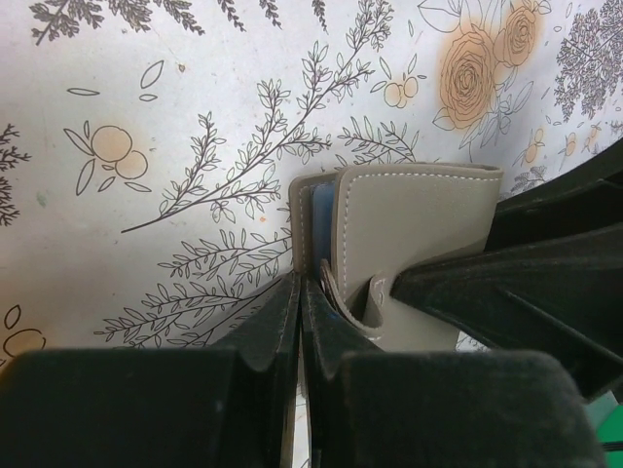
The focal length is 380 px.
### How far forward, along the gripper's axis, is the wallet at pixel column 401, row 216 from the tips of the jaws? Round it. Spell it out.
one centimetre

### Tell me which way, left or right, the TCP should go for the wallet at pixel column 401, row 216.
right

